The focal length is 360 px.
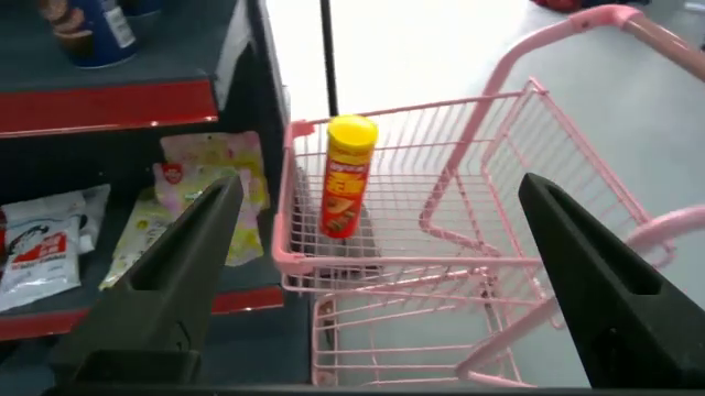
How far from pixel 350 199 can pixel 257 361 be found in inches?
25.29

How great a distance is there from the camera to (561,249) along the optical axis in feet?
0.32

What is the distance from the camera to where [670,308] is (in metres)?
0.07

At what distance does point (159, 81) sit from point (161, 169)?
298 millimetres

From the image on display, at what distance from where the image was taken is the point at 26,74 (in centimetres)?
36.3

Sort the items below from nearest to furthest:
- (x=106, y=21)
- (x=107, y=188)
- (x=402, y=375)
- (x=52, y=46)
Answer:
1. (x=106, y=21)
2. (x=52, y=46)
3. (x=107, y=188)
4. (x=402, y=375)

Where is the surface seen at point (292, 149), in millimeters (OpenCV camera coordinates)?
(-100, -87, 627)

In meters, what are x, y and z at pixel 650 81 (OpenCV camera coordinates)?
(1.934, -0.756, 2.293)

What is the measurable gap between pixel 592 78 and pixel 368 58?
57.75 inches

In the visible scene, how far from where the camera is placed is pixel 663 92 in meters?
2.21

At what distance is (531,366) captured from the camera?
110.2cm

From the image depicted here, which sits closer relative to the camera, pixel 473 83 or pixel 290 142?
pixel 290 142

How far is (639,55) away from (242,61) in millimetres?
3065

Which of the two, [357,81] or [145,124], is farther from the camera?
[357,81]

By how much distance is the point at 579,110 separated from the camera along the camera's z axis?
2.09 meters

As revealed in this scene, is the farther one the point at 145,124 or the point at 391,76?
the point at 391,76

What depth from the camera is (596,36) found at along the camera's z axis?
8.910 feet

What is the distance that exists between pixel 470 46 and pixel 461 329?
85.78 inches

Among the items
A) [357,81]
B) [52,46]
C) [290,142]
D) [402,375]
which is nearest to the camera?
[52,46]

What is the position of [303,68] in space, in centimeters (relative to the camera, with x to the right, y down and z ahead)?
(-27.6, -77.5, 213.2)

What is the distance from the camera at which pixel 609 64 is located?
2.45 metres

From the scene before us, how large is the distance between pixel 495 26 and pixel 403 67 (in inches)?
39.74

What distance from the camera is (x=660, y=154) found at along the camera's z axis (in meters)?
1.84
